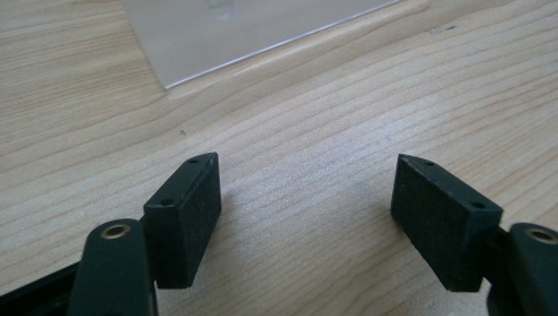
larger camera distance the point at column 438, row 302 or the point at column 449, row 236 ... The point at column 438, row 302
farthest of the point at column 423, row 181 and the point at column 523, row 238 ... The point at column 423, row 181
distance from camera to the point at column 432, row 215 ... 9 centimeters
